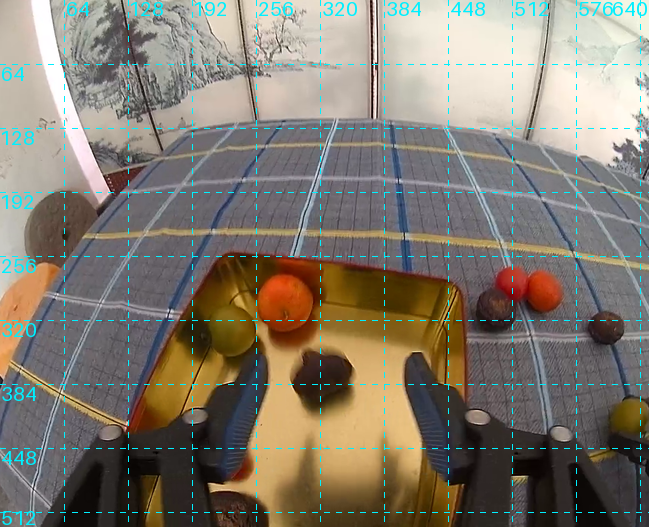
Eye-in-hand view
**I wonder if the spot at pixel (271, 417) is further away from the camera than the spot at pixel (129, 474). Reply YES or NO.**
YES.

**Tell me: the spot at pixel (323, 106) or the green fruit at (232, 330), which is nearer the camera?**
The green fruit at (232, 330).

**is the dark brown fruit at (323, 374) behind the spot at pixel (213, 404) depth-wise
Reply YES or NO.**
YES.

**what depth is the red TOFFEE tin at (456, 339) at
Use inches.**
6.7 inches.

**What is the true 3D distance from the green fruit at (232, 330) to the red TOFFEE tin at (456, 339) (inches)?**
5.7 inches.

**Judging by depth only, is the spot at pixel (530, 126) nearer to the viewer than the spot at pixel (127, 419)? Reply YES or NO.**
NO.

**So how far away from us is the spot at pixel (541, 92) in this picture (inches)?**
24.1 inches.

